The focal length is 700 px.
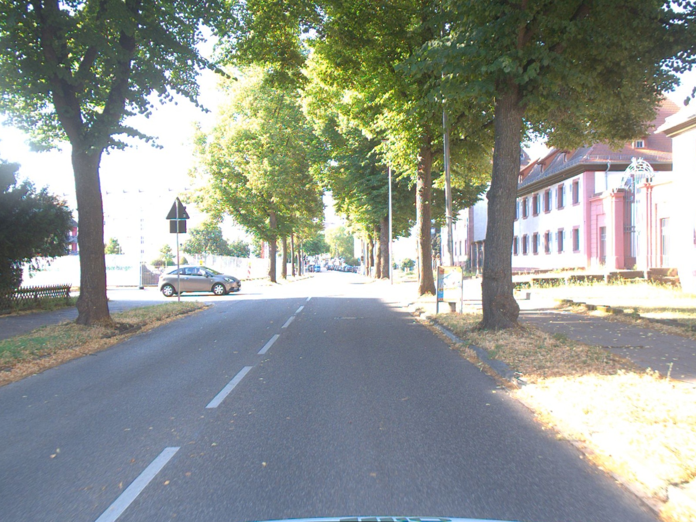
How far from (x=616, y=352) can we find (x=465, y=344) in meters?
2.50

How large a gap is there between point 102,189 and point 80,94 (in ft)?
6.54

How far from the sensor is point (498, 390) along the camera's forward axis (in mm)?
8222

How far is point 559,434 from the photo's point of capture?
20.3 feet

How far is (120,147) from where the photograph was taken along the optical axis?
1549 centimetres

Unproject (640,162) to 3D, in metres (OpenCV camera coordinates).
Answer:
(15.71, -5.04, 37.48)

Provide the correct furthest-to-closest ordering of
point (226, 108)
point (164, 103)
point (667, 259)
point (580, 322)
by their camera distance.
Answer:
1. point (226, 108)
2. point (667, 259)
3. point (164, 103)
4. point (580, 322)

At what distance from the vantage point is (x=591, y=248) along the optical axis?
43.7 m

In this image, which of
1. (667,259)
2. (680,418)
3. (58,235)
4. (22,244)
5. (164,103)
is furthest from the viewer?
(667,259)

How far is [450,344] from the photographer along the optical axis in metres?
12.7

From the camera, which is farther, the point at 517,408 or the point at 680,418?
the point at 517,408

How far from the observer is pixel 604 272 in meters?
37.1

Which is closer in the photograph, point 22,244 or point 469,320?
point 469,320

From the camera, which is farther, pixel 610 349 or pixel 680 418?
pixel 610 349

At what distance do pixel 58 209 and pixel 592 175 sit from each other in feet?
106

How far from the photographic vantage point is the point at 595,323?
48.3 feet

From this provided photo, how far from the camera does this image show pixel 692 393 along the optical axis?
7268mm

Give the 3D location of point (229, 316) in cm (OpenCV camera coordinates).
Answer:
(-343, 153, 2030)

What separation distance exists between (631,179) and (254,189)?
79.3 feet

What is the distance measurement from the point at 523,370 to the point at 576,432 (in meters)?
2.78

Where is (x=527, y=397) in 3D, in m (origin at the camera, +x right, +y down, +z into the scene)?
(2.00, 1.45, 7.81)

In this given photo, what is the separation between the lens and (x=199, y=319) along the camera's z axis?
19.4 metres

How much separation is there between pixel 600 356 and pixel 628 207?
33008 mm
